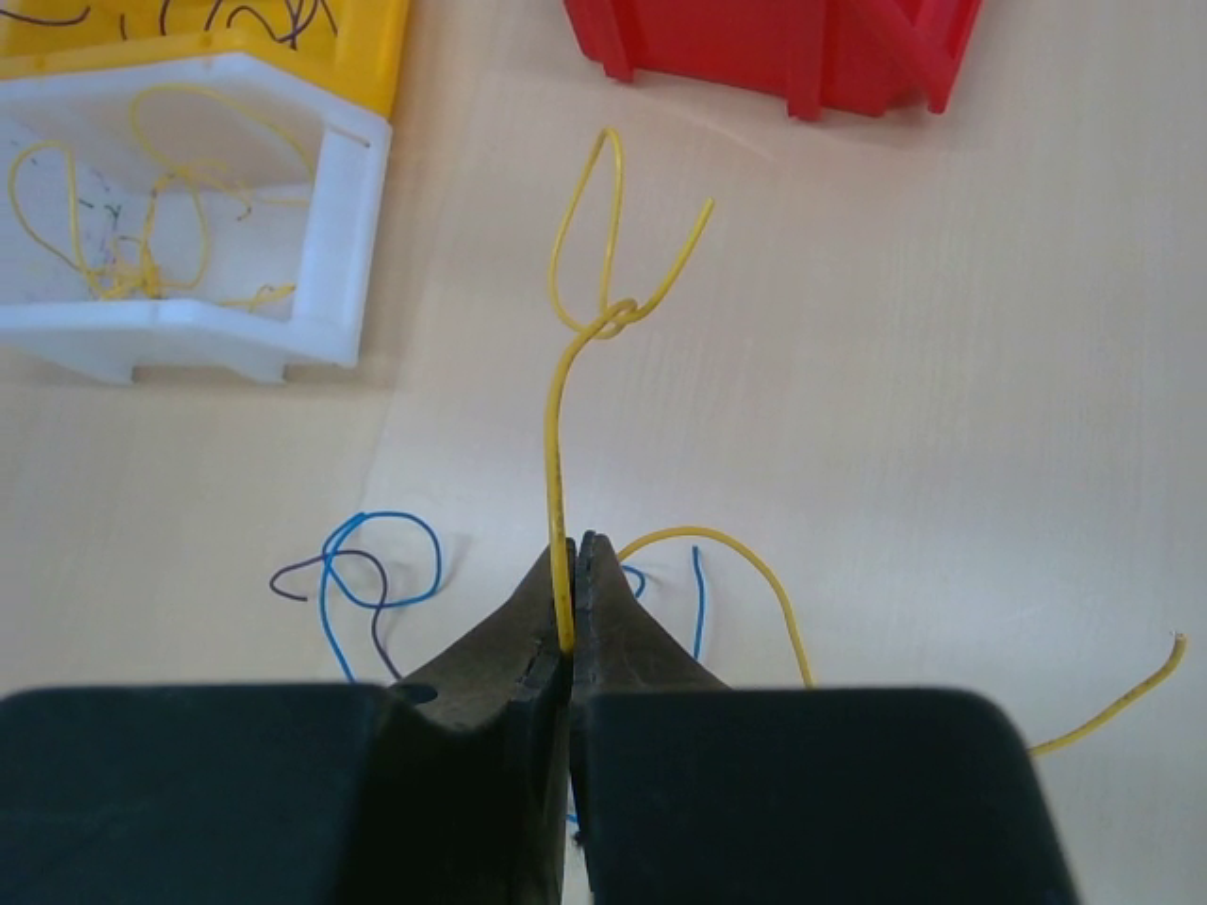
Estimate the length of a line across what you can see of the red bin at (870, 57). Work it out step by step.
Physical size ≈ 15.6 cm
Opposite edges: (596, 60), (960, 60)
Size in the image = 960 - 596 = 364 px
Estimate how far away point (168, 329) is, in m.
0.29
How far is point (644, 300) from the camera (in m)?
0.32
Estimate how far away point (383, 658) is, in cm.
31.3
